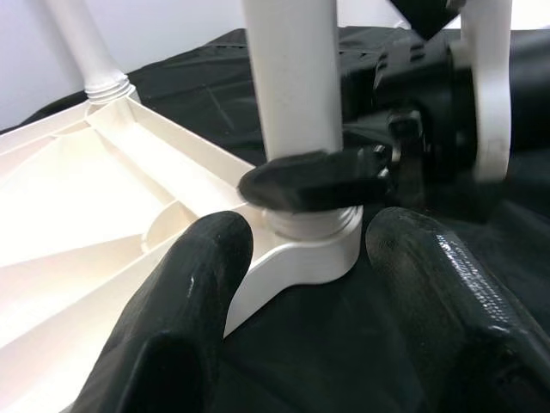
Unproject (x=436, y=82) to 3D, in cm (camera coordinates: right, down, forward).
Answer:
(5.8, -4.5, 12.8)

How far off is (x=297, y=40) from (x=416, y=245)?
3.71 inches

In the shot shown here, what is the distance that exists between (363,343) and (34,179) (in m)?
0.29

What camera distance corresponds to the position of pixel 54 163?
30.8 centimetres

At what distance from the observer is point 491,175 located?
5.13 inches

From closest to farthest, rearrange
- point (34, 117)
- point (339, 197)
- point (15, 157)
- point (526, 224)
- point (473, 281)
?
point (473, 281) < point (339, 197) < point (526, 224) < point (15, 157) < point (34, 117)

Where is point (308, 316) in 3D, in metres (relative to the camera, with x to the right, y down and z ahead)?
(0.016, 0.057, 0.182)

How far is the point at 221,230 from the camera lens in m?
0.09

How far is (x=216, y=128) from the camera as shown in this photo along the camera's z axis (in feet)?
1.12

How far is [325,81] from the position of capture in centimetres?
14.1

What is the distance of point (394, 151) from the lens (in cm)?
13.8

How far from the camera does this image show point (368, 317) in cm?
17.4

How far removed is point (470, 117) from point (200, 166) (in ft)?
0.62

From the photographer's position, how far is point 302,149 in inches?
6.01

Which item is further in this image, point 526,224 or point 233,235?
point 526,224

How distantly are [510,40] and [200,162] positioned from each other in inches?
7.95

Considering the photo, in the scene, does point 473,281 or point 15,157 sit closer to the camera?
point 473,281

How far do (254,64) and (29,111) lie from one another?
454mm

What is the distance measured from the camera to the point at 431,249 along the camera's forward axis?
0.07 meters

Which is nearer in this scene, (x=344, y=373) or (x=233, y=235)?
(x=233, y=235)

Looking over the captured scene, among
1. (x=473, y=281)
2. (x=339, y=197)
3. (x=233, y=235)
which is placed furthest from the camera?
(x=339, y=197)

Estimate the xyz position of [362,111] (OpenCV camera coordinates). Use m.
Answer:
(0.041, -0.046, 0.169)
